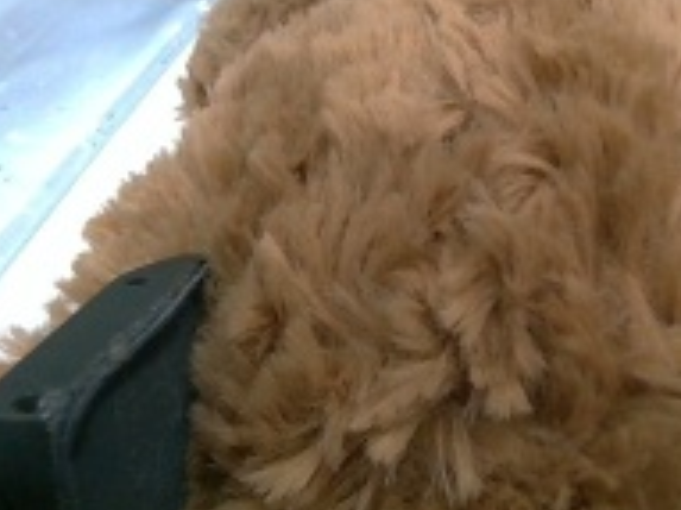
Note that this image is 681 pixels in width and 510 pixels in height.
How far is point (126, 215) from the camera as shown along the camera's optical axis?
0.09 metres

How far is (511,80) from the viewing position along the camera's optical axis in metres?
0.07

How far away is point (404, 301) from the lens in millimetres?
70

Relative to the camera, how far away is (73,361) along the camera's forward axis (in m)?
0.07

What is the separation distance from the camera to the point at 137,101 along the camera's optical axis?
0.29 meters

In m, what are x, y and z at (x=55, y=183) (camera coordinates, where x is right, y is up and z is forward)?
(-0.094, 0.024, 0.274)

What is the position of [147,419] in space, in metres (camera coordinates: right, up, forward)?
(-0.017, -0.015, 0.072)

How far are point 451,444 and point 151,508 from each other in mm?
28

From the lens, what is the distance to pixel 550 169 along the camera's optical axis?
2.70 inches

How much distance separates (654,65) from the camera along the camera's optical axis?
71 mm

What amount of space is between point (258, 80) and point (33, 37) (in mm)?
277

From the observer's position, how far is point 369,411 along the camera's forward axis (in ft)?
0.23

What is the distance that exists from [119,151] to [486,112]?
22.7cm

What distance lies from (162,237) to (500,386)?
1.65 inches

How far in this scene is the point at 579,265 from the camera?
6.6 centimetres

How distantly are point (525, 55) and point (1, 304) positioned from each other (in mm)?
211

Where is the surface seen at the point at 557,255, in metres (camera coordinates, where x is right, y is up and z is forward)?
(0.019, 0.000, 0.067)
